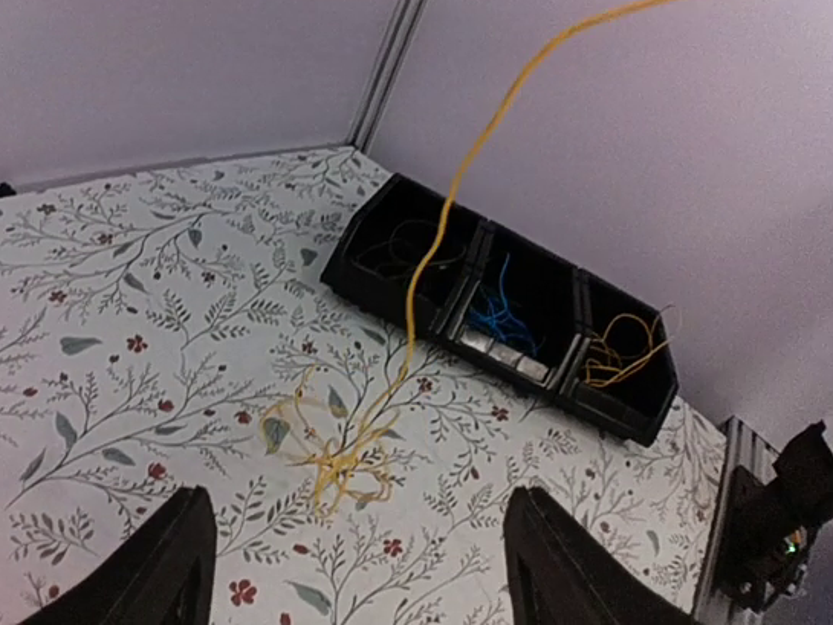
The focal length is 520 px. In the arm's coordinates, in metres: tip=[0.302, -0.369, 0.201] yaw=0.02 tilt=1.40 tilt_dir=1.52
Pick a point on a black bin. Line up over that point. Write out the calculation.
Black bin: at (630, 410)
Where the gripper would land: below the image
Gap right in the image ≈ 0.342 m
Gap up in the image ≈ 0.220 m
Image right, in the arm's axes = (cos(yaw), sin(yaw)) = (cos(0.02), sin(0.02)) = (1.000, 0.020)
Image up, in the arm's axes = (-sin(yaw), cos(yaw)) = (-0.020, 1.000)
Move = gap right × image right + gap up × image up = 0.342 × (1.000, 0.020) + 0.220 × (-0.020, 1.000) = (0.338, 0.227) m
Goal = tip + move = (0.302, -0.369) + (0.338, 0.227) = (0.640, -0.142) m
Length of the move = √(0.338² + 0.227²) = 0.407 m
Lined up before moving (within 0.02 m)? 0.407 ≥ 0.02, so no
